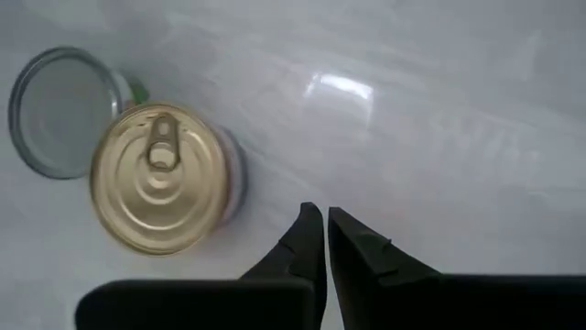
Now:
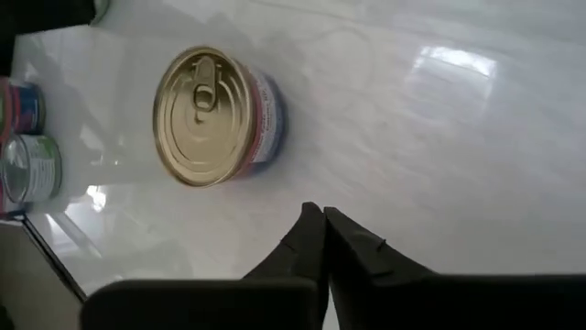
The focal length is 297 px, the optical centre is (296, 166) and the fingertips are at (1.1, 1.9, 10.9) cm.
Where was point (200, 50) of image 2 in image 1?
[154, 107]
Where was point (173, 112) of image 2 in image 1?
[119, 179]
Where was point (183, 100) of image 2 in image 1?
[132, 162]
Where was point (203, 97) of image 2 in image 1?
[161, 156]
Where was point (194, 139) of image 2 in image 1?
[157, 203]
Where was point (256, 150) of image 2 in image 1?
[230, 206]
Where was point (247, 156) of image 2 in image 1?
[224, 208]
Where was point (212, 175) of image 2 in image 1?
[189, 235]
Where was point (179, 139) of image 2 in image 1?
[133, 207]
